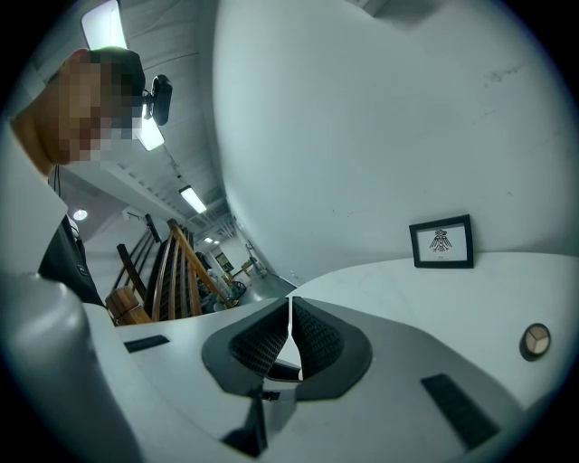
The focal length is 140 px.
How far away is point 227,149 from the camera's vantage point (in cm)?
110.6

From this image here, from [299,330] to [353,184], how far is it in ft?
1.358

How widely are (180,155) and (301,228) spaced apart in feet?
6.491

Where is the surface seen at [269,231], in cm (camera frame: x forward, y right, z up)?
(149.7, -21.8, 0.5)

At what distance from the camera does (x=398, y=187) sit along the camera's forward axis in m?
0.276

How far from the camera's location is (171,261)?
1.630m

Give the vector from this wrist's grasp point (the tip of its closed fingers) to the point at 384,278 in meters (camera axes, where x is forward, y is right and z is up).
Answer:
(0.233, 0.283, -0.080)

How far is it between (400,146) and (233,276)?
4.306 m

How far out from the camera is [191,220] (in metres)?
3.062

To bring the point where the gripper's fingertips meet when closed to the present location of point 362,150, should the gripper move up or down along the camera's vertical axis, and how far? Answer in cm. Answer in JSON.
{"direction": "up", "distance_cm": 26.6}

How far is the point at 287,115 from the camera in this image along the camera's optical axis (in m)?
0.405

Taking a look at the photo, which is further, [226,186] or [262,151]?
[226,186]

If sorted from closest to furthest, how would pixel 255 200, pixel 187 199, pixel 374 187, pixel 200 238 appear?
pixel 374 187
pixel 255 200
pixel 187 199
pixel 200 238

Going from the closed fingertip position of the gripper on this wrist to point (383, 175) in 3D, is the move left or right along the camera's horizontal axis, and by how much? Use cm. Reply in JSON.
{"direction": "right", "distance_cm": 24.7}

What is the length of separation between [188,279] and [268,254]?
1.371 m

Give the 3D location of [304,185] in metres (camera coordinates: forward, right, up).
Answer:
(0.581, 0.068, 0.205)

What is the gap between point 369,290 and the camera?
33.7 cm

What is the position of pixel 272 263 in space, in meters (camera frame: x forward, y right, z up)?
(2.551, -0.306, -0.594)

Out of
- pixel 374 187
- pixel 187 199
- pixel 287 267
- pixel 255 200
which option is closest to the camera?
pixel 374 187

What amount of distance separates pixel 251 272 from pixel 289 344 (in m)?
3.966

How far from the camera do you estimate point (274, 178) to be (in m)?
0.749

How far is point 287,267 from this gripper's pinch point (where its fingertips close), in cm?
169.4

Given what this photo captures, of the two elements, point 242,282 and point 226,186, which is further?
point 242,282

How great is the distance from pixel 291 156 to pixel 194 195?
2210mm

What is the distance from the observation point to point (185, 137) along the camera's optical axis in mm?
1241

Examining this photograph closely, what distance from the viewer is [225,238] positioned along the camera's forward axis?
4023mm

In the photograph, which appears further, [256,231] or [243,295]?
[243,295]
